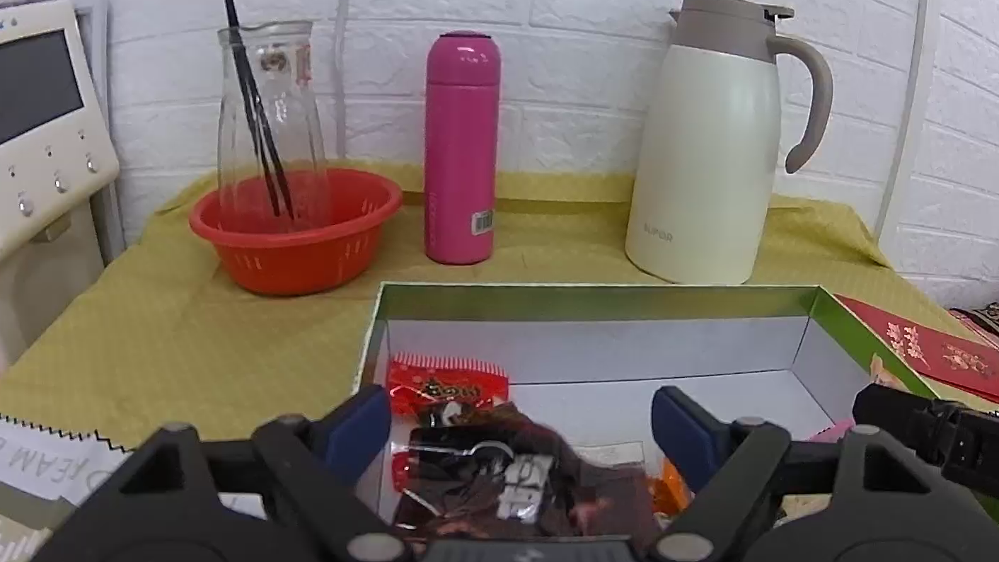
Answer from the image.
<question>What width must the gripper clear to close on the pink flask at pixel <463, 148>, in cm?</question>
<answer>Close to 6.1 centimetres.</answer>
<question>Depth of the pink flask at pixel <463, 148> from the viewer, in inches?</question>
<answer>Depth: 16.6 inches.</answer>
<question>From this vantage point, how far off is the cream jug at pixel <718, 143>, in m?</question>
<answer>Roughly 0.410 metres from the viewpoint.</answer>
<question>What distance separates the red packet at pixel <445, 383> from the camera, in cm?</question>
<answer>Approximately 27.6 centimetres.</answer>
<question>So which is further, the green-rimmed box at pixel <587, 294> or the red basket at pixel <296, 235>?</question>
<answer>The red basket is more distant.</answer>
